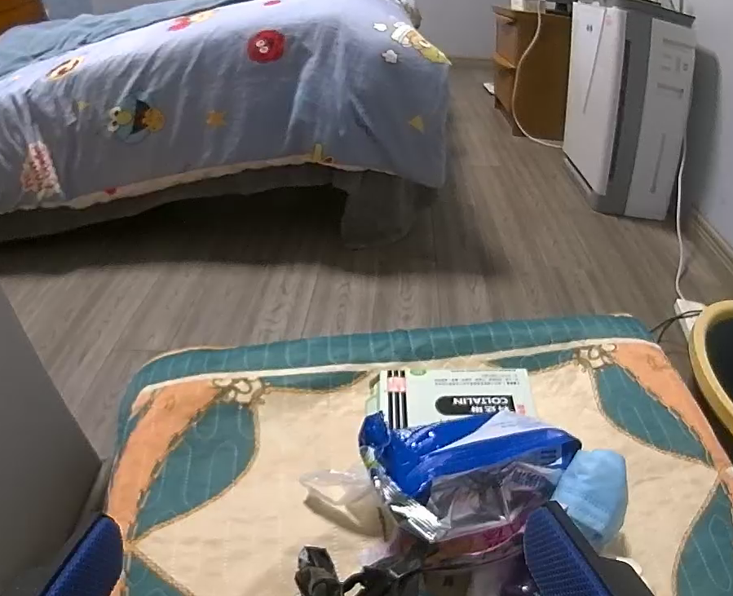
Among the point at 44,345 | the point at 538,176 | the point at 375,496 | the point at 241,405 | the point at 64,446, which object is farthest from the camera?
the point at 538,176

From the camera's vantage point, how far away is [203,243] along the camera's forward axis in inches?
45.14

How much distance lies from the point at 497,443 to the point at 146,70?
1033 mm

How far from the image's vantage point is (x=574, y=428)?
38.4cm

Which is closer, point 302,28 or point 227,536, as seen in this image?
point 227,536

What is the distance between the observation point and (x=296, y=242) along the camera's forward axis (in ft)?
3.69

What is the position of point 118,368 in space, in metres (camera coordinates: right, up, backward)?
(-0.437, -0.114, -0.806)

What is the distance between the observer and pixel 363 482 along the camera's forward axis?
336 mm

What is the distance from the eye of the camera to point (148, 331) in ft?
2.91

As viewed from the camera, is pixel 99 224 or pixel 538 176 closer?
pixel 99 224

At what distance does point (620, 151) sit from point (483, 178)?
1.380 ft

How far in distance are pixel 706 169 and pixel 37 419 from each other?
1.48m

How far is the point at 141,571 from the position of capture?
11.14 inches

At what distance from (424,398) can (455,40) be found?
3307 millimetres

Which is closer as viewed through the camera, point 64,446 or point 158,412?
point 158,412

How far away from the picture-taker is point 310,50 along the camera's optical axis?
35.21 inches

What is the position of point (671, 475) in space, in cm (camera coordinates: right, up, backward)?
(24.8, -13.1, -33.0)

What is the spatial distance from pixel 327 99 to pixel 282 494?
30.04 inches

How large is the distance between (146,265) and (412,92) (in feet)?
2.27

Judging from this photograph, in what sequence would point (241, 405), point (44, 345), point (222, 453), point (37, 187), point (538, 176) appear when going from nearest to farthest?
point (222, 453) → point (241, 405) → point (44, 345) → point (37, 187) → point (538, 176)

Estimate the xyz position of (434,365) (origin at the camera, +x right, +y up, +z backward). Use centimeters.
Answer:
(6.1, -5.9, -43.8)

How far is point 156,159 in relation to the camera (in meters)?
1.00

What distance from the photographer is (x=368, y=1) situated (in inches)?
38.02
